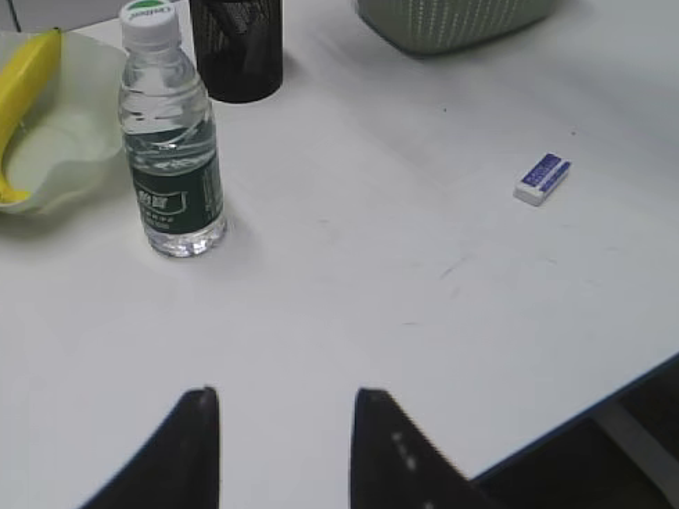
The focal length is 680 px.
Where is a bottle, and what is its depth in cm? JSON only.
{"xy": [165, 113], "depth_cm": 39.9}
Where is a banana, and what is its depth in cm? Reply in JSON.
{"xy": [9, 96], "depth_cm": 54.7}
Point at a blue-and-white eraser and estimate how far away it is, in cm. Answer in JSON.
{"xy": [538, 183], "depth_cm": 50.5}
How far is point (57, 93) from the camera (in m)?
0.590
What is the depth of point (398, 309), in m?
0.445
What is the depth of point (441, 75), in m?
0.621
